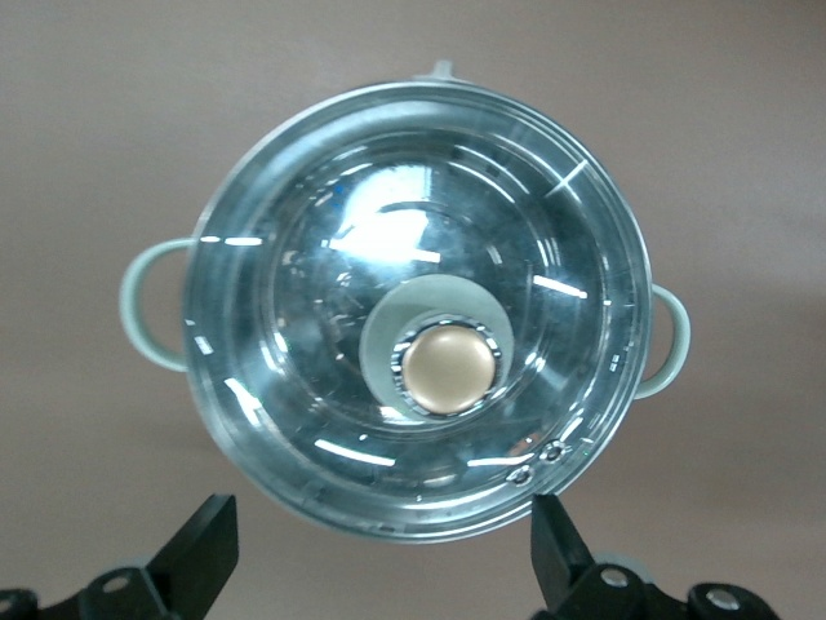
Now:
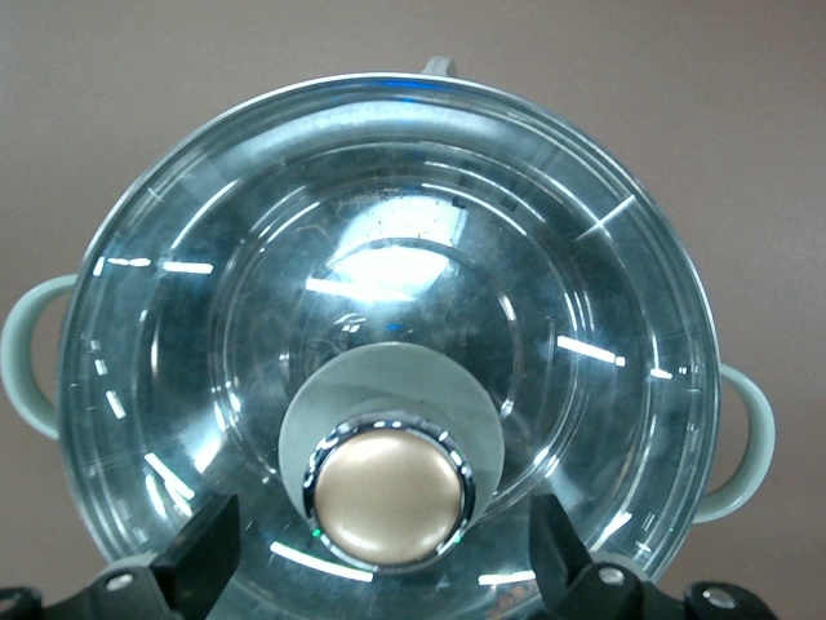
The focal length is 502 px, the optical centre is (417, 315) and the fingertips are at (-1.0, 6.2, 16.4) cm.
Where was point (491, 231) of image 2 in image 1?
[479, 194]
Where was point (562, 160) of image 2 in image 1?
[535, 138]
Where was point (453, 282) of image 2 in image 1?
[452, 235]
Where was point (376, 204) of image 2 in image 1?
[391, 175]
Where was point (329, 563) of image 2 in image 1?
[375, 457]
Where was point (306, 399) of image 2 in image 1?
[380, 316]
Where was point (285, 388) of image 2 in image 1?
[320, 327]
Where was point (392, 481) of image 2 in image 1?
[453, 357]
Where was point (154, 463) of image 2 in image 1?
[233, 386]
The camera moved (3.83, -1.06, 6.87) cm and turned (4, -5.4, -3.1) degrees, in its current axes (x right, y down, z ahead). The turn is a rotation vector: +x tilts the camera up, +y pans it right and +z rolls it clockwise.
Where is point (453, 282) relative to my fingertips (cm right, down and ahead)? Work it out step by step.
Same point in image 1: (452, 235)
Lens distortion: small
Corrected for the turn = (452, 235) rotated by (-4, 5.4, 3.1) degrees = (503, 273)
Parallax in x = 503 - 453 = 50 px
Pixels from centre = 503 - 417 = 86 px
Depth = (focal length * move right - pixels from centre * move ahead) / parallax = (502 * 3.83 - 86 * 6.87) / 50 = (1922.66 - 590.82) / 50 = 1331.84 / 50 = 26.6 cm
Right of the camera = (x - centre x) * depth / focal length = (453 - 417) * 26.6 / 502 = 1.9 cm
Down from the camera = (y - centre y) * depth / focal length = (282 - 315) * 26.6 / 502 = -1.7 cm
Offset = (right, down, depth) - fingertips = (1.9, -1.7, 26.6) - (-1.0, 6.2, 16.4) = (2.9, -7.9, 10.2) cm
Would the fingertips close on that exact spot? no
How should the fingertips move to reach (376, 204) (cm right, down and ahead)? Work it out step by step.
Same point in image 1: (391, 175)
Lens distortion: small
Corrected for the turn = (391, 175) rotated by (-4, 5.4, 3.1) degrees = (445, 212)
Parallax in x = 445 - 376 = 69 px
Pixels from centre = 445 - 417 = 28 px
Depth = (focal length * move right - pixels from centre * move ahead) / parallax = (502 * 3.83 - 28 * 6.87) / 69 = (1922.66 - 192.36) / 69 = 1730.3 / 69 = 25.1 cm
Right of the camera = (x - centre x) * depth / focal length = (376 - 417) * 25.1 / 502 = -2.1 cm
Down from the camera = (y - centre y) * depth / focal length = (204 - 315) * 25.1 / 502 = -5.6 cm
Offset = (right, down, depth) - fingertips = (-2.1, -5.6, 25.1) - (-1.0, 6.2, 16.4) = (-1.1, -11.8, 8.7) cm
Would the fingertips close on that exact spot? no
